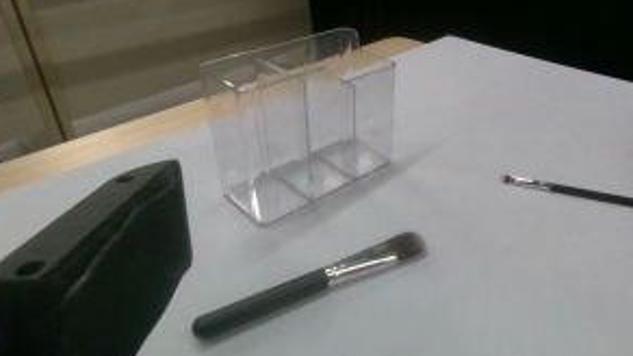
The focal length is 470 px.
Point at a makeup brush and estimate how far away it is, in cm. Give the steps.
Position in the image: (399, 248)
Edge pixels: (193, 331), (421, 241)
Size in pixels = sqrt((421 - 193)^2 + (331 - 241)^2) = 245 px
Real size: about 13.9 cm
Distance = focal length * real size / size in pixels = 470 * 13.9 / 245 = 26.7 cm
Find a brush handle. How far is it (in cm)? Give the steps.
Position in the image: (274, 300)
Edge pixels: (193, 332), (326, 279)
Size in pixels = sqrt((326 - 193)^2 + (332 - 279)^2) = 143 px
Real size: about 7.3 cm
Distance = focal length * real size / size in pixels = 470 * 7.3 / 143 = 24.0 cm
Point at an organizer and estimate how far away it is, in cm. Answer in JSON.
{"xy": [298, 94], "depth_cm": 28.9}
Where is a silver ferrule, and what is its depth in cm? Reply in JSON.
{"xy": [371, 259], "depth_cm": 28.1}
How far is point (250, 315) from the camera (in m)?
0.244
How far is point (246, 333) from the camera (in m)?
0.240
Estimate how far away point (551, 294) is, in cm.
26.2
